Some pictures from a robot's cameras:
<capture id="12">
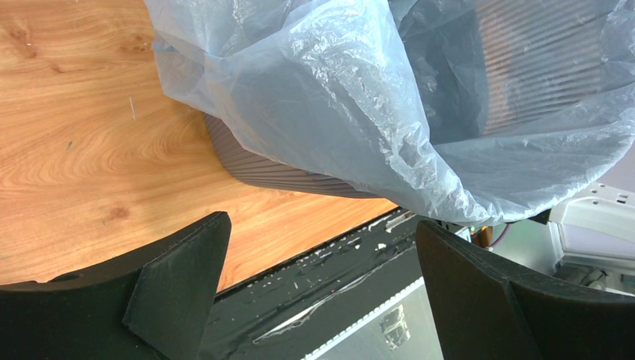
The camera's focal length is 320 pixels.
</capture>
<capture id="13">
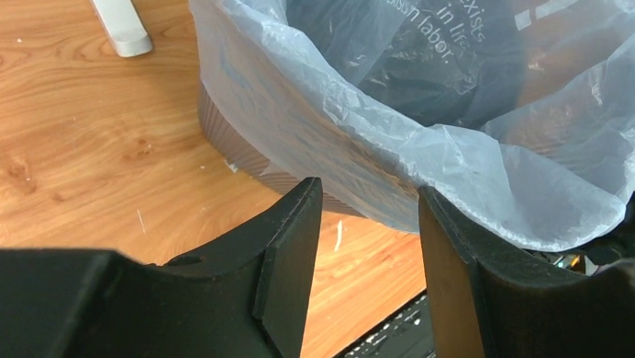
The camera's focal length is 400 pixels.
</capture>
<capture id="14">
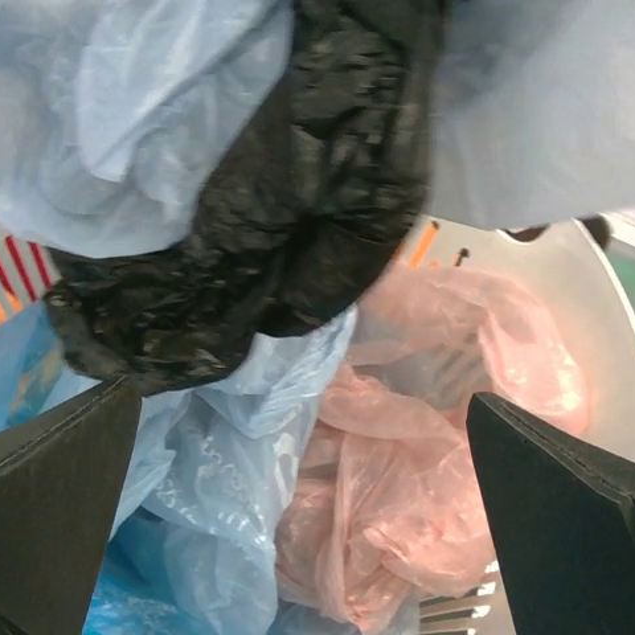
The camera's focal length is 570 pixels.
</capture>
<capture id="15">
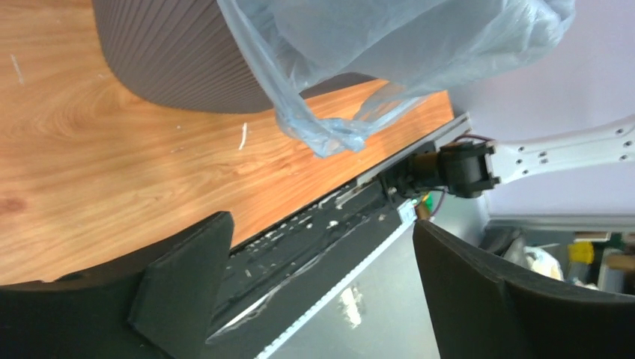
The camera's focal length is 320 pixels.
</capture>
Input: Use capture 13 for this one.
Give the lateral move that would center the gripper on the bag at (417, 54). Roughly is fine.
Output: right: 30 millimetres
